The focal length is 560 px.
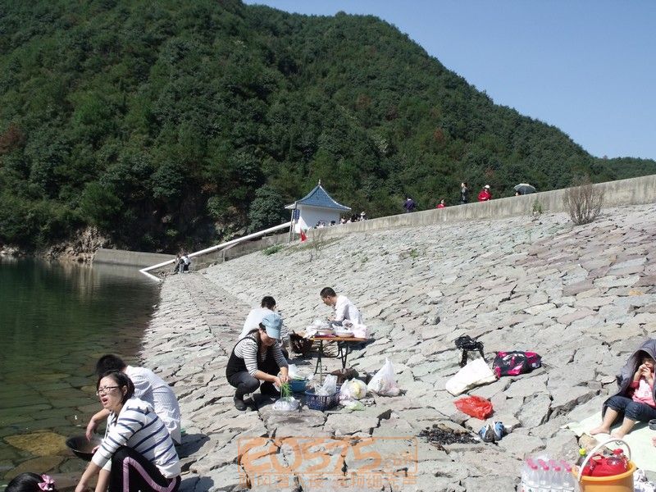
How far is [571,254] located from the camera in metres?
9.57

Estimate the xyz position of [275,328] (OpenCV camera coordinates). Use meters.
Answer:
(-0.55, 0.85, 5.77)

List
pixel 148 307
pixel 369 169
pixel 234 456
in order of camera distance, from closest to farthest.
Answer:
1. pixel 234 456
2. pixel 148 307
3. pixel 369 169

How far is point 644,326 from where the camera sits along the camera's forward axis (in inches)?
225

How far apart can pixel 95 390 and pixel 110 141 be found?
58.1 m

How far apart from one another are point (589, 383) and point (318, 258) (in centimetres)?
1587

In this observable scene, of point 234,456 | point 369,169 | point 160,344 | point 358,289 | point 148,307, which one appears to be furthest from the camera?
point 369,169

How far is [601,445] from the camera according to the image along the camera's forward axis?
10.7 feet

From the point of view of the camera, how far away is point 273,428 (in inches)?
196

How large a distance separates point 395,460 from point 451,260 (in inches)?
339

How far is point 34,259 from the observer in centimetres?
4862

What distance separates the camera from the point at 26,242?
51312mm

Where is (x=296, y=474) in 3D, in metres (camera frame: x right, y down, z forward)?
(-0.23, 1.65, 4.04)

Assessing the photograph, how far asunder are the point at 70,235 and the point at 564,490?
55.4 meters

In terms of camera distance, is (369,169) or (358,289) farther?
(369,169)

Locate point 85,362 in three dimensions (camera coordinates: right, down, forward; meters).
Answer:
(-3.95, 1.91, 9.12)

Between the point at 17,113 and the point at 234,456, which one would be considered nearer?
the point at 234,456

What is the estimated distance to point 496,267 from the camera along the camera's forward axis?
1029 centimetres

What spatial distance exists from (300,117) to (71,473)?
6462 centimetres

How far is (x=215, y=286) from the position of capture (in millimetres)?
22359

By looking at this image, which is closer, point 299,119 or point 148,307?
point 148,307

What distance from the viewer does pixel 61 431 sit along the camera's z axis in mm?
5824

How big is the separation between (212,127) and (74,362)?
54927 mm
